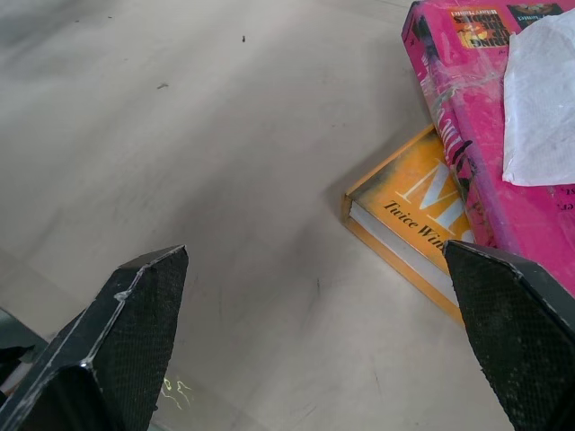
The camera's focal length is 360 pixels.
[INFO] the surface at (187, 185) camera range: 220 millimeters
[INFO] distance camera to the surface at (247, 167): 227 millimeters
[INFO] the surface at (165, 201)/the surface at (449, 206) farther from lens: The surface at (165, 201)
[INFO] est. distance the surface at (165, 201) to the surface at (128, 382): 159 millimeters
